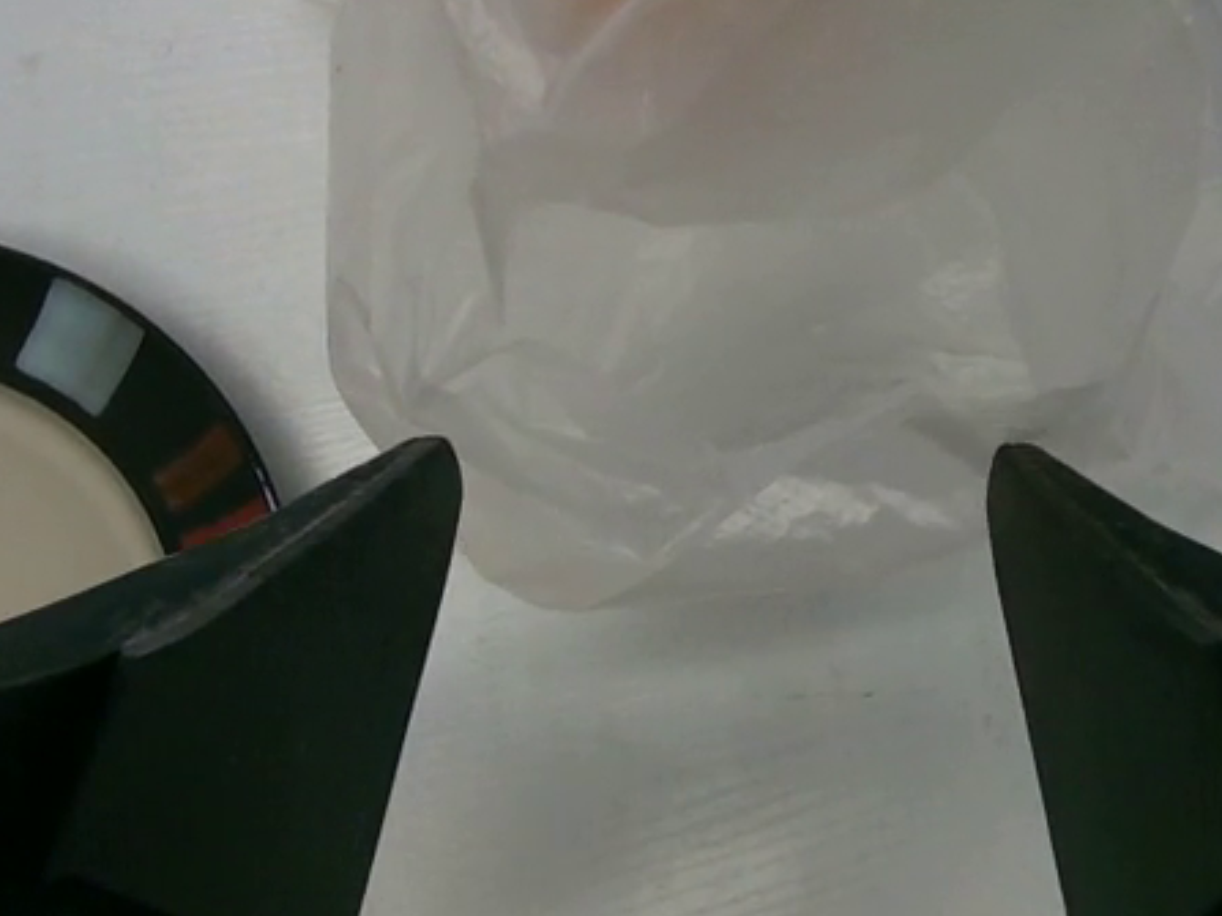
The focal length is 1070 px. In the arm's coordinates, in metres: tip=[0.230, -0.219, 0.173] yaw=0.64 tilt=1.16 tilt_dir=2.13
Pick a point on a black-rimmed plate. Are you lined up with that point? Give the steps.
Black-rimmed plate: pixel (66, 337)
Spot straight below the gripper: (629, 550)
Offset right in the picture ≈ -0.143 m
Offset up in the picture ≈ 0.046 m
Picture right, in the arm's axes = (cos(yaw), sin(yaw)) = (cos(0.64), sin(0.64)) = (0.802, 0.597)
Picture up, in the arm's axes = (-sin(yaw), cos(yaw)) = (-0.597, 0.802)
Move = offset right * picture right + offset up * picture up = -0.143 * (0.802, 0.597) + 0.046 * (-0.597, 0.802) = (-0.142, -0.048) m
New position = tip + move = (0.230, -0.219) + (-0.142, -0.048) = (0.088, -0.267) m
Length of the move = sqrt((-0.142)^2 + (-0.048)^2) = 0.150 m
Lined up (within 0.02 m)? 0.150 >= 0.02, so no
